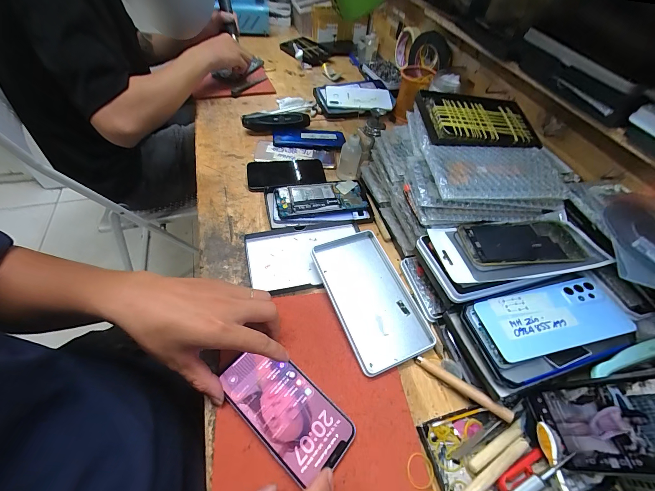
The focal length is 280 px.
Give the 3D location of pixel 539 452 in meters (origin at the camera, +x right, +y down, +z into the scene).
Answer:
(0.217, 0.212, 0.289)

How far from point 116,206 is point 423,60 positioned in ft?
2.646

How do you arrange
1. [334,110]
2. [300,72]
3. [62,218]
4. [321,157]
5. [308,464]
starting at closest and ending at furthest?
[308,464], [321,157], [334,110], [300,72], [62,218]

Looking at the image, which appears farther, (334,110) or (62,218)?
(62,218)

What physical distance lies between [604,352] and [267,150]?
56.6cm

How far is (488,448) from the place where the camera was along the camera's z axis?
0.945 feet

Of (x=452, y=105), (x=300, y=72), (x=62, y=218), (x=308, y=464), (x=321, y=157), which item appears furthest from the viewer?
(x=62, y=218)

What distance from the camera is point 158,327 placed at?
25.3 centimetres

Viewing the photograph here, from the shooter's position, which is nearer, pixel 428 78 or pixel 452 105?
pixel 452 105

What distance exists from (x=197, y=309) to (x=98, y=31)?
511 millimetres

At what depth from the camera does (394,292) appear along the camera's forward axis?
1.271 feet

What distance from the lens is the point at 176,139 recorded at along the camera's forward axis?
69.6 cm

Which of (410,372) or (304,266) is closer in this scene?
(410,372)

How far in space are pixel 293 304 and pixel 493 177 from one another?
298mm

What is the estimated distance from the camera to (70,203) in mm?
1218

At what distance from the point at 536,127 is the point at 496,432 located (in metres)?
0.461

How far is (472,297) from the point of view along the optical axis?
1.089 feet

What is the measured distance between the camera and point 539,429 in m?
0.290

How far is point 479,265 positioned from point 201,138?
1.764 feet

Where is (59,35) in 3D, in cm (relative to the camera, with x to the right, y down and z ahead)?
(-40.5, -31.8, 42.6)

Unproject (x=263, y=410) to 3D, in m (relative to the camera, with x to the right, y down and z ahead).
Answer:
(-0.065, 0.169, 0.288)

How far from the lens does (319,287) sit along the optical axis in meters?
0.393

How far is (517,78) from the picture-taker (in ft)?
1.442
